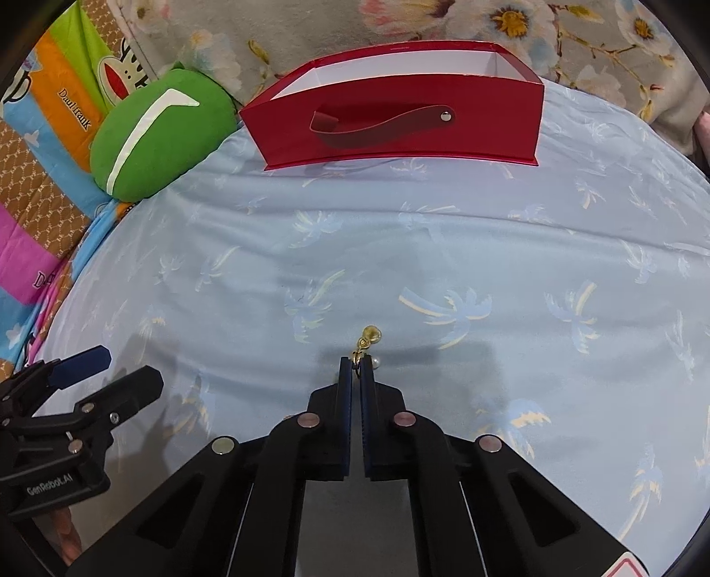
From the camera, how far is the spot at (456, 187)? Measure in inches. 8.3 inches, roughly.
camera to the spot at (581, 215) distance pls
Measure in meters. Around 0.164 meters.
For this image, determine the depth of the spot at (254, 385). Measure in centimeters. Approximately 14.0 centimeters.
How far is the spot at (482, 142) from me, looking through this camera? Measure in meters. It's roughly 0.220 meters from the lens.
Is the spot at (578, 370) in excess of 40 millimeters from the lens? yes
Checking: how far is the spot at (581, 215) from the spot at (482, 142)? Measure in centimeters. They're about 12.0 centimeters apart.
